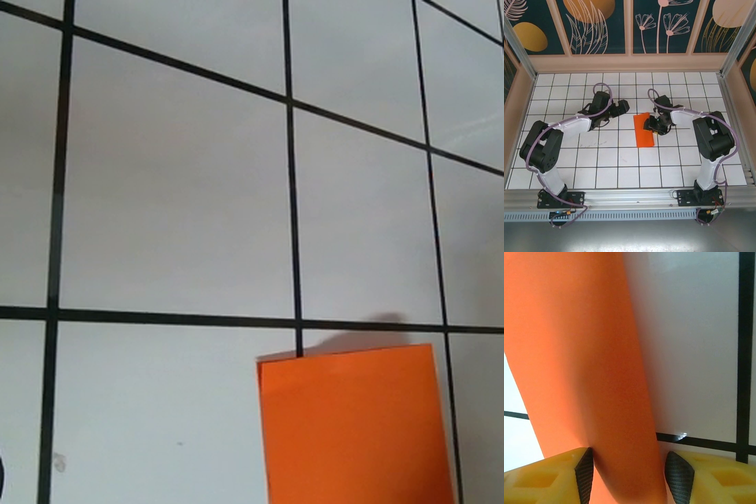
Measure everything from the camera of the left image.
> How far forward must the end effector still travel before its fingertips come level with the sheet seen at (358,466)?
0.094 m.
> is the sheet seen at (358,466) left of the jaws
No
